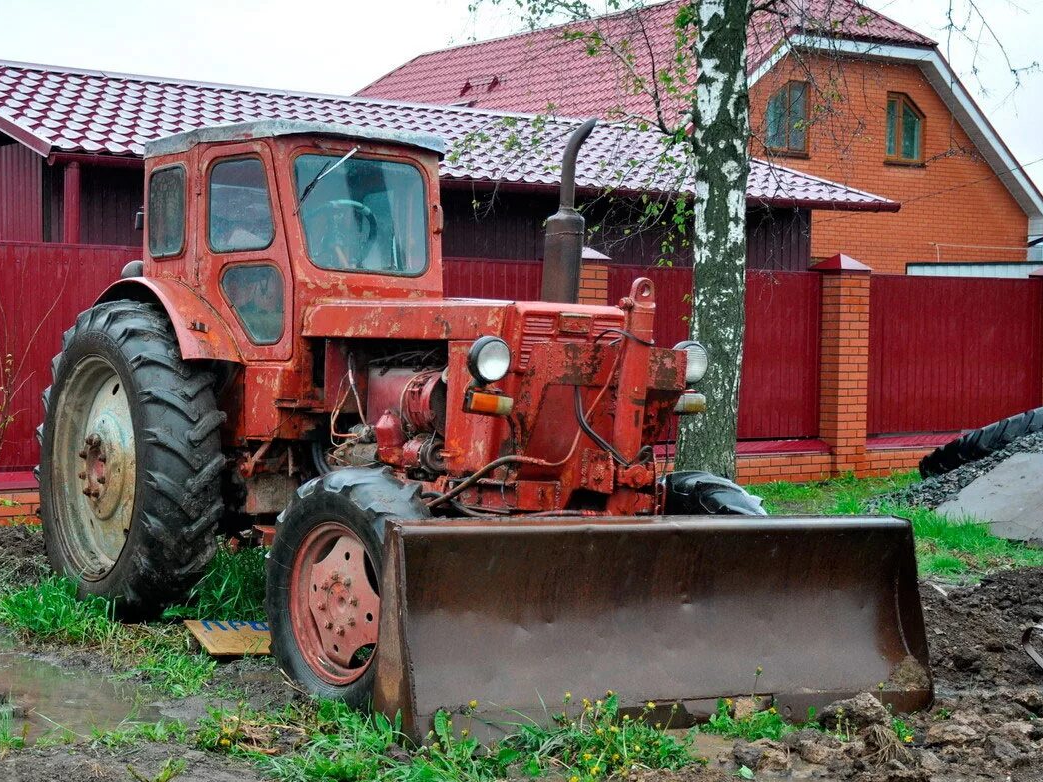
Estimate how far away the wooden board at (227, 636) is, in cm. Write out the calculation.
Edge pixels: (186, 627), (269, 630)
Real size: about 36.6 cm
Size in the image = sqrt((269 - 186)^2 + (630 - 627)^2) = 83 px
Focal length: about 1390 px
Distance from the camera = focal length * real size / size in the image = 1390 * 36.6 / 83 = 612.9 cm
